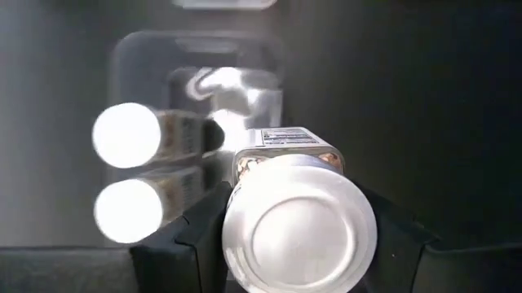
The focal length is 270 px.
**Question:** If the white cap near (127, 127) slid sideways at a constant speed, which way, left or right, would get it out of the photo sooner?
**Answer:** left

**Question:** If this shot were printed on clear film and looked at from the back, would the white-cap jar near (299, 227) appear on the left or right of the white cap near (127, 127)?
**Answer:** left

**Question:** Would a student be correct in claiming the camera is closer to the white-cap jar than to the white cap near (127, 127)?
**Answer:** yes

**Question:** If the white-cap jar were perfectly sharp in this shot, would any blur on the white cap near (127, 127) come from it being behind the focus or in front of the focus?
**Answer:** behind the focus

